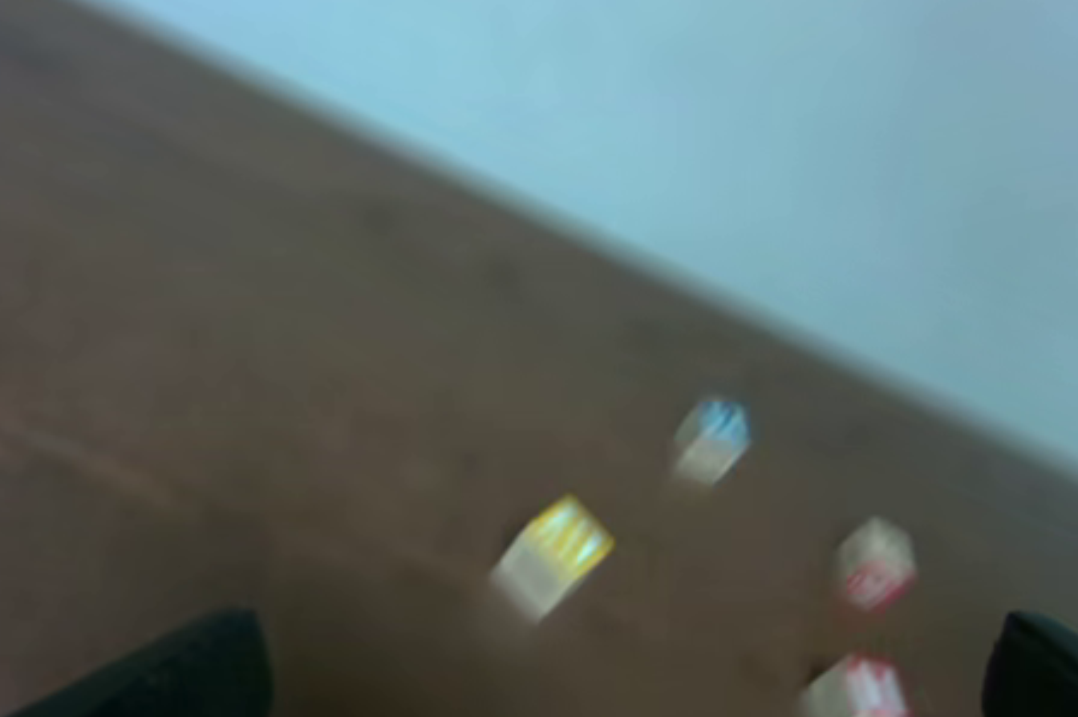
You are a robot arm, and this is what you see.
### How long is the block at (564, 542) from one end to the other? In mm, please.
49 mm

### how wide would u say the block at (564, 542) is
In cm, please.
3.1 cm

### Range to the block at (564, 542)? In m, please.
0.328 m

